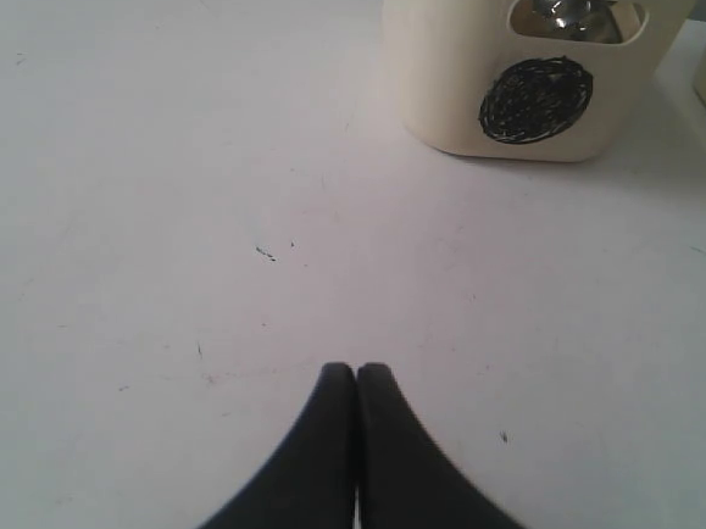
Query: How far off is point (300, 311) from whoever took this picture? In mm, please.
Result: The camera is 296 mm from point (300, 311).
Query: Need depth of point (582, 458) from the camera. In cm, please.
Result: I'd estimate 25.9 cm.
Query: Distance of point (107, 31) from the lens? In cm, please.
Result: Close to 48.0 cm.
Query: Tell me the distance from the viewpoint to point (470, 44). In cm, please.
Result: Roughly 34.0 cm.
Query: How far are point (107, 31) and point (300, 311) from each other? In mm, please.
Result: The distance is about 328 mm.
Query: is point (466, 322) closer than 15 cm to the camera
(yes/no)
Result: No
